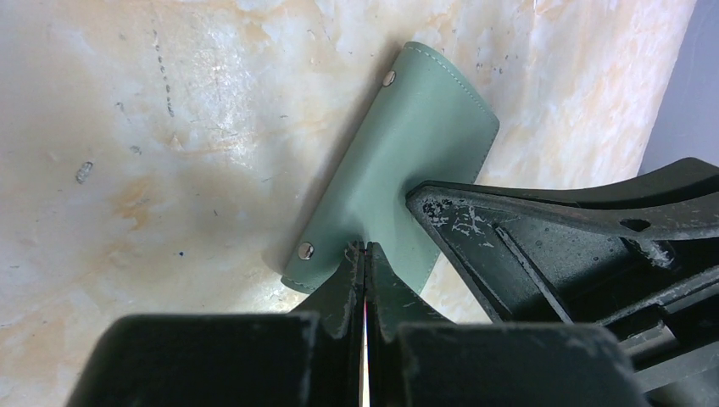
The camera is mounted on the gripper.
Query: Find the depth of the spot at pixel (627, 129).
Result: 0.369 metres
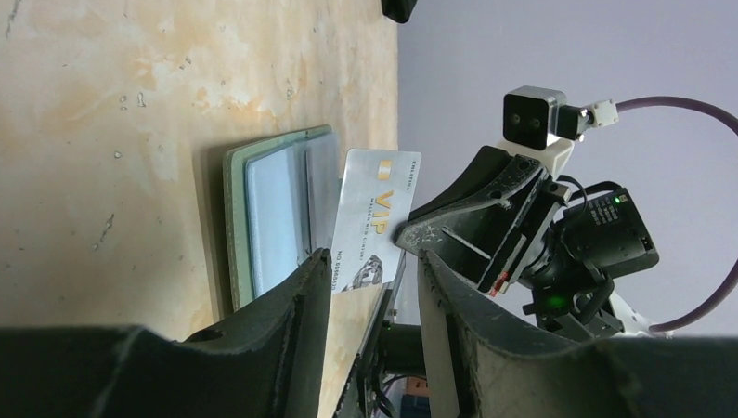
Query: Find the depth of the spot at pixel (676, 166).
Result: 0.650 metres
